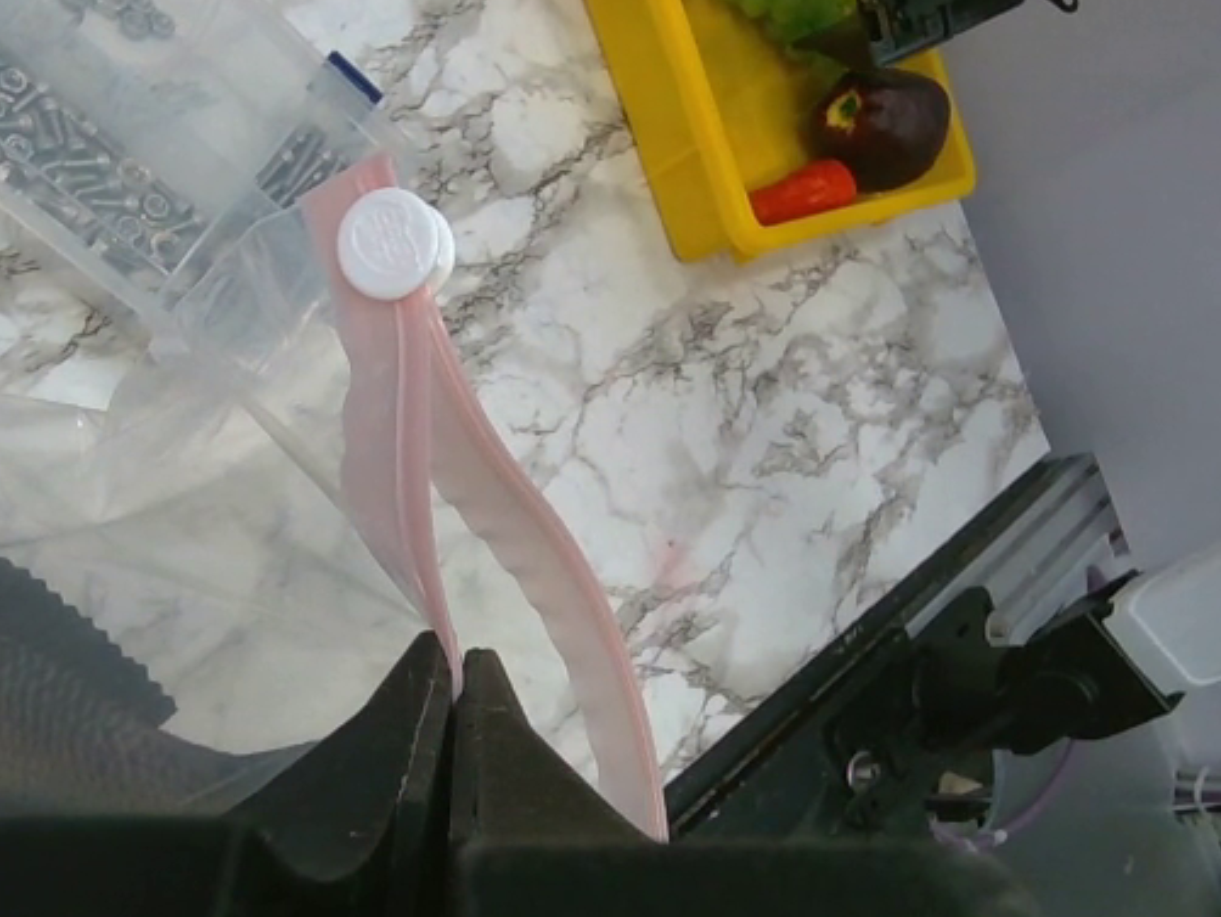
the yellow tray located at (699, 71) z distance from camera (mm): 476
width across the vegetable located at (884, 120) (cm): 7.7
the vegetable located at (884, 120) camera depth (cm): 56.4
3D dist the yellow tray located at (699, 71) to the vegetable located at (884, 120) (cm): 15.8
